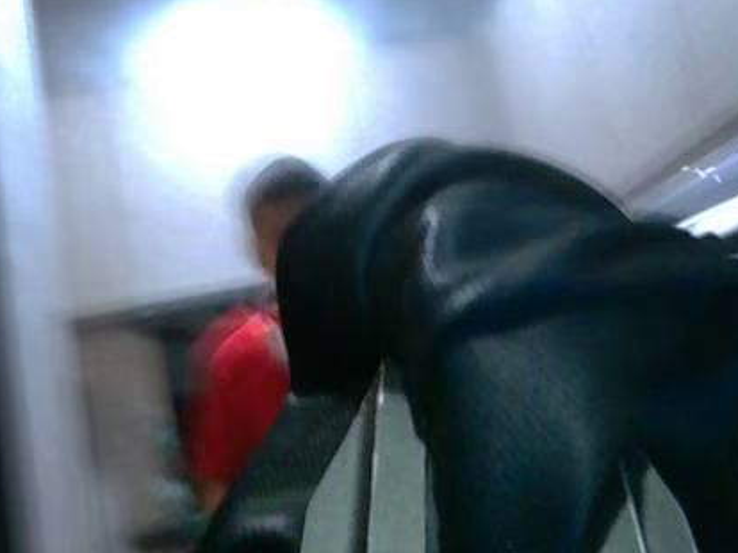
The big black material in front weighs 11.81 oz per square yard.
Guess how far the black garment at (517, 304) is from the lens. A rough figure will do.
Answer: Roughly 8cm.
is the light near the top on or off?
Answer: The light is on.
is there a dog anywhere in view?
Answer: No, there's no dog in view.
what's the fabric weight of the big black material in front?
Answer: 11.81 oz per square yard
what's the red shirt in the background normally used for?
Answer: Wearing on the upper body
